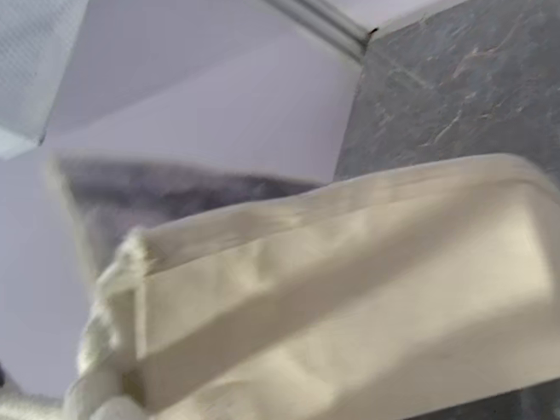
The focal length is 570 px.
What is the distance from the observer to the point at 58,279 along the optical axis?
0.662 meters

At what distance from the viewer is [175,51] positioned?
2.392 ft

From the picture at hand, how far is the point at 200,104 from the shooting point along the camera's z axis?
73.8cm

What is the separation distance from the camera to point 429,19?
0.641m

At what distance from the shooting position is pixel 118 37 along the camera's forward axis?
70.8cm

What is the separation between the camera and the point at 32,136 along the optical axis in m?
0.509

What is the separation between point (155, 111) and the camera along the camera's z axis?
2.353 feet

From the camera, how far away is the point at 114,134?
69.9cm

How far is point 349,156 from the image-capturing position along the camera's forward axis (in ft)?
2.304
